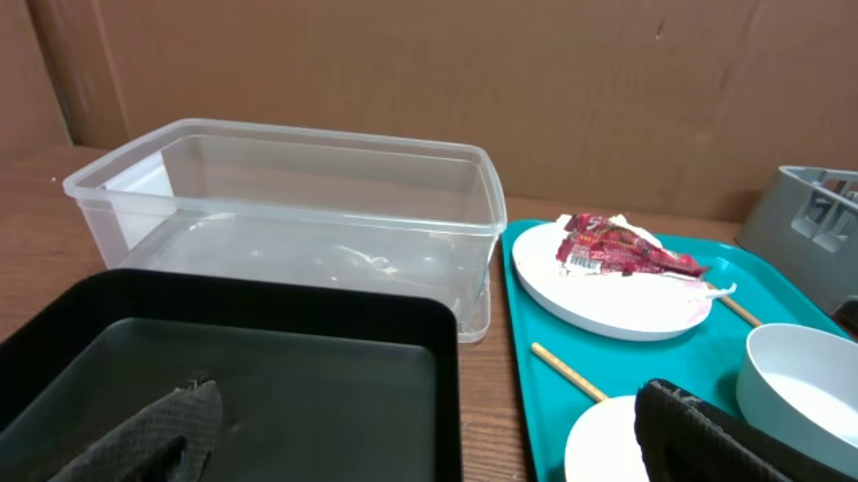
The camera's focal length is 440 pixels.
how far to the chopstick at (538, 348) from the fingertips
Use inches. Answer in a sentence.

Right now, the chopstick at (538, 348) is 10.5 inches from the gripper tips.

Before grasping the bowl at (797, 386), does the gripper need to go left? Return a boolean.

False

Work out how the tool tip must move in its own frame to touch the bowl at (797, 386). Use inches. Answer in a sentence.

The hand-frame displacement from the fingertips to the bowl at (797, 386) is 11.0 inches right, 6.8 inches down and 7.0 inches forward.

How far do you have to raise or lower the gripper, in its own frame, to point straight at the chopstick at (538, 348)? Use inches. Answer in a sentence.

The gripper's vertical error to the chopstick at (538, 348), expressed in its own frame, is 6.0 inches down.

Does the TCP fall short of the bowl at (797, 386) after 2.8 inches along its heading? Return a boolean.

True

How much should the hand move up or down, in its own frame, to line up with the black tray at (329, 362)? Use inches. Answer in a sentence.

The TCP, moving up or down in the tool frame to center on the black tray at (329, 362), needs to go 5.8 inches down.

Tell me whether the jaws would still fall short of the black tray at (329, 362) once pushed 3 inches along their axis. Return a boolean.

True

